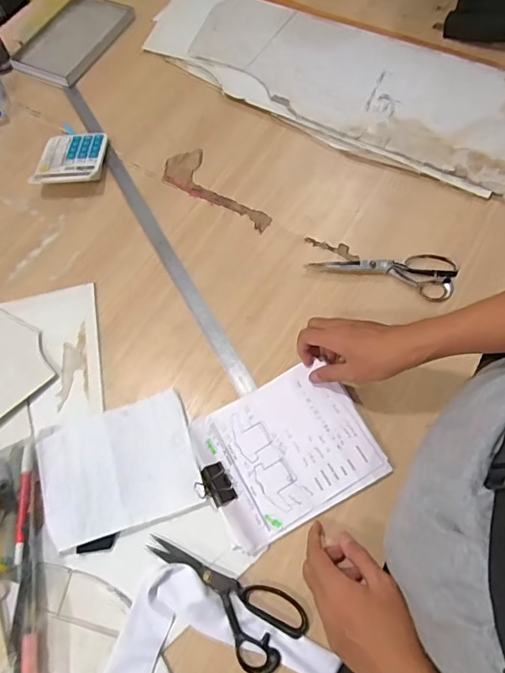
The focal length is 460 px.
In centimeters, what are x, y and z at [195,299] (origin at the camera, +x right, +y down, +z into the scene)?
(-8.9, -5.9, 71.4)

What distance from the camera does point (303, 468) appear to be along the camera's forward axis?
0.60m

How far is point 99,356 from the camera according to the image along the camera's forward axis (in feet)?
2.23

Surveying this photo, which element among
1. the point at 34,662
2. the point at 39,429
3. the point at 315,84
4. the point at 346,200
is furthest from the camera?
the point at 315,84

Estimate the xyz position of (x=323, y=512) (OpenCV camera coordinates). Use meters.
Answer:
(0.086, 0.216, 0.584)

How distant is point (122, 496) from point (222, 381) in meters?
0.20

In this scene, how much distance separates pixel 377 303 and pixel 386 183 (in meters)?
0.22

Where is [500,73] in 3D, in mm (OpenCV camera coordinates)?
(437, -466, 811)

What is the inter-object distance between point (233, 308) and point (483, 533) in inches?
17.64

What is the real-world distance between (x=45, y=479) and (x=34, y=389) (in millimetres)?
129

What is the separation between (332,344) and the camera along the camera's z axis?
0.59 meters

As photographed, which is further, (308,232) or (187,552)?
(308,232)

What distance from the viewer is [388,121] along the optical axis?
82.0 cm

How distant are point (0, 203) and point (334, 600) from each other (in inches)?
31.47

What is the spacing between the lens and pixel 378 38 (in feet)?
2.92

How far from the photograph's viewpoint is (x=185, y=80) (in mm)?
877

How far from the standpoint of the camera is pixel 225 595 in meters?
0.55

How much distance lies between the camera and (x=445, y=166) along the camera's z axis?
762mm

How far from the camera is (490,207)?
28.92 inches

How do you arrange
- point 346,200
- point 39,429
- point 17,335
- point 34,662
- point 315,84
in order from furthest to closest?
point 315,84, point 346,200, point 17,335, point 39,429, point 34,662

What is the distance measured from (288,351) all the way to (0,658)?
19.22 inches

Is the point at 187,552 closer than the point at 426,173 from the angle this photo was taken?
Yes

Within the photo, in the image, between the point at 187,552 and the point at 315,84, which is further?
the point at 315,84
